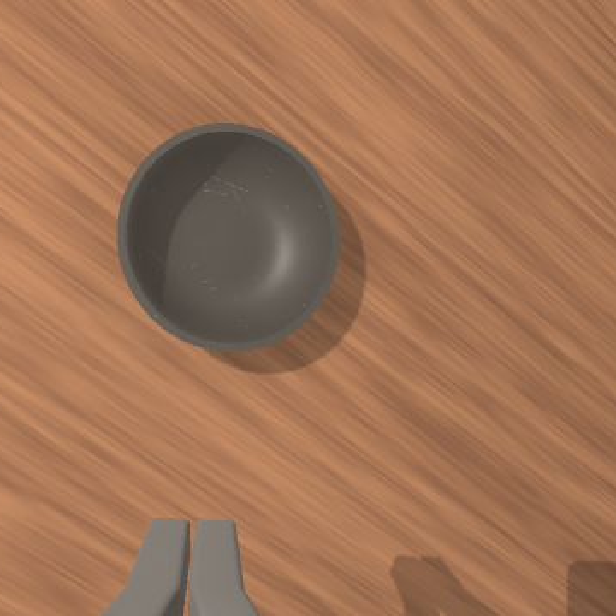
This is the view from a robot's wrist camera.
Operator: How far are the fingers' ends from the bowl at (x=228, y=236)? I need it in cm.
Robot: Close to 14.8 cm.
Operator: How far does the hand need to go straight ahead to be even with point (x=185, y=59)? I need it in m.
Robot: I'd say 0.177 m.
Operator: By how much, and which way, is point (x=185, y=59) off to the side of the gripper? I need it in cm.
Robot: Something like 1.6 cm left.
